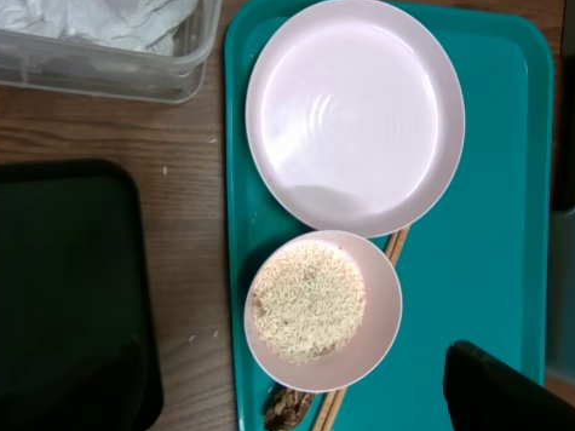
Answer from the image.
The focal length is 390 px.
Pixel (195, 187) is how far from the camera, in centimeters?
Somewhere near 30.2 cm.
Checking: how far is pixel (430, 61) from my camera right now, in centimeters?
32.5 cm, roughly.
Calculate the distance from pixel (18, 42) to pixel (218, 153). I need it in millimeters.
Just about 145 mm.
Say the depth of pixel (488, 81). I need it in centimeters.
Approximately 35.7 cm.
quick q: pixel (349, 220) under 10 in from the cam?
No
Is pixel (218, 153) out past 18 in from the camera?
No
